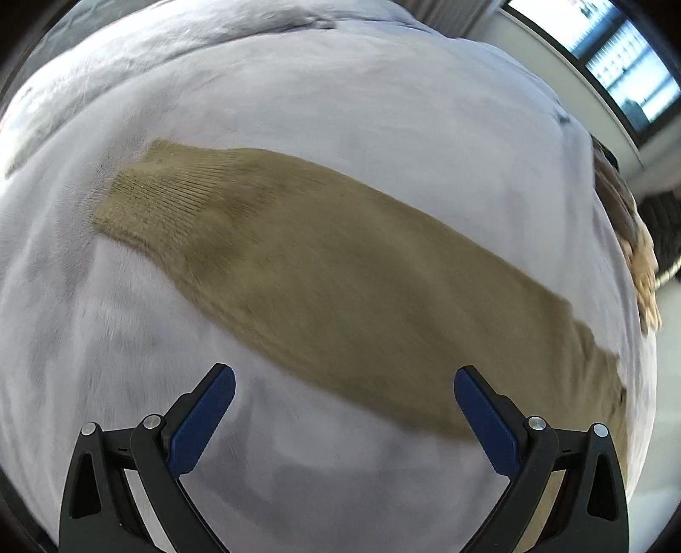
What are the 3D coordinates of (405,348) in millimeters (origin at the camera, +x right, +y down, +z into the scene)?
(33, 32, 136)

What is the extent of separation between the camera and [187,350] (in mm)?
113

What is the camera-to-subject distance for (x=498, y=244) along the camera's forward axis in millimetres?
191

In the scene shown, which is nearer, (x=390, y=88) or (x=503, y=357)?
(x=503, y=357)

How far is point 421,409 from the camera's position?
0.129 meters

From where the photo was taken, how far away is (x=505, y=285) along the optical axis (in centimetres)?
17.5

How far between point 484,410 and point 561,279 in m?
0.255

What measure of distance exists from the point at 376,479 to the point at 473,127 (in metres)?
0.358

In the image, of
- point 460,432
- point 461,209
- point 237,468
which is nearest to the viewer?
point 237,468

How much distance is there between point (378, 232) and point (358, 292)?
40 millimetres

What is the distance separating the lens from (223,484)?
0.092m

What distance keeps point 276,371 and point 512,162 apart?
1.128ft

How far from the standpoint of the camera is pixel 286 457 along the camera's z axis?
4.15 inches

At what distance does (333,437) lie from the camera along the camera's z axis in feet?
0.374

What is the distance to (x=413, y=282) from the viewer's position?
149 millimetres

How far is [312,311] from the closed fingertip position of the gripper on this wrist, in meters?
0.028

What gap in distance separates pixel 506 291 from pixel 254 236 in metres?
0.179

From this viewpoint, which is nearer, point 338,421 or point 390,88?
point 338,421

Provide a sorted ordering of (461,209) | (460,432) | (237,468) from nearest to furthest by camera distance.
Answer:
(237,468), (460,432), (461,209)

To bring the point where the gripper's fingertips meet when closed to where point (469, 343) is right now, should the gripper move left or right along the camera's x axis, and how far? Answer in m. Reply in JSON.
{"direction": "right", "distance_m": 0.079}

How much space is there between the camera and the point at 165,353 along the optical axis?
0.358 ft

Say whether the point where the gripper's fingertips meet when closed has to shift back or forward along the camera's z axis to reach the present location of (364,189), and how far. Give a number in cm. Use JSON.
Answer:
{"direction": "forward", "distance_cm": 2.9}

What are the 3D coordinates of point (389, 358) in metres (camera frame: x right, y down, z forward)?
(0.024, 0.037, 0.132)

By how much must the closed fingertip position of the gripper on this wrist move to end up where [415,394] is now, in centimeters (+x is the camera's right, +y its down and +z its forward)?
(3.9, 2.3, 0.0)

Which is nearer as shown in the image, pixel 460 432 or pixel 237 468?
pixel 237 468

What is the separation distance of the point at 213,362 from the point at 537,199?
1.217ft

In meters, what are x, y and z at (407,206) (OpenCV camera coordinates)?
(0.042, -0.055, 0.166)
